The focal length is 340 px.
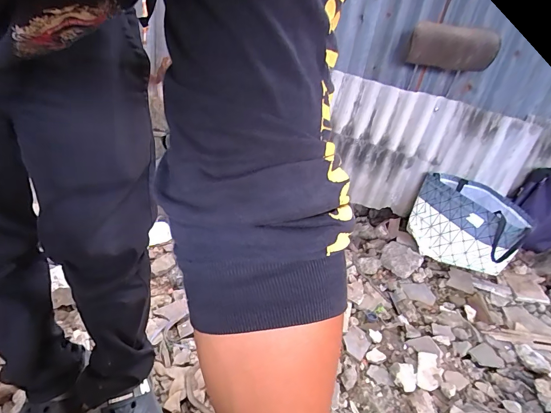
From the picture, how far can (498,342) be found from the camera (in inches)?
38.34

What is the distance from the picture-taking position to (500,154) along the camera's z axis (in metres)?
1.236

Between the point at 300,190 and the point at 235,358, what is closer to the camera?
the point at 300,190

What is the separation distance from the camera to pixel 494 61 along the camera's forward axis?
105.6 cm

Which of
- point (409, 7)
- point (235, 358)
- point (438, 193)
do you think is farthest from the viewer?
point (438, 193)

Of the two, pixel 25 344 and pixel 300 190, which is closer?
pixel 300 190

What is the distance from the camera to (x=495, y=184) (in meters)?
1.254

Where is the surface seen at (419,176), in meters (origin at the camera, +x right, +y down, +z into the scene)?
(0.558, -0.115, 1.345)

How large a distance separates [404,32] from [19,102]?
109.0 centimetres

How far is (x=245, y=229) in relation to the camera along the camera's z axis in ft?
0.516

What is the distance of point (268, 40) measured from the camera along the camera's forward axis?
5.81 inches

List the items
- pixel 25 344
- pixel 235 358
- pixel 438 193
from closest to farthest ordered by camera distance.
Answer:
pixel 235 358, pixel 25 344, pixel 438 193

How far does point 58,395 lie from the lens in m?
0.665

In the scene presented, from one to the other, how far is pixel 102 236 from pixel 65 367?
376 millimetres

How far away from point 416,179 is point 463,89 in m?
0.355

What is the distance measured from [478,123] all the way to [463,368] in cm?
80.1

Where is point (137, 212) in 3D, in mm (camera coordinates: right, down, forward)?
(-203, 10, 504)

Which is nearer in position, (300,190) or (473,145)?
(300,190)

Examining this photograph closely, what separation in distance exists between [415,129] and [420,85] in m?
0.162

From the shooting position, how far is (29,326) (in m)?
0.591

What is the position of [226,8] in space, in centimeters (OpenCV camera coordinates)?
(-2.1, -8.6, 15.0)

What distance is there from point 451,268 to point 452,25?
2.586 ft

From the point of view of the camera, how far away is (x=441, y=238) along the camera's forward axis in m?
1.186
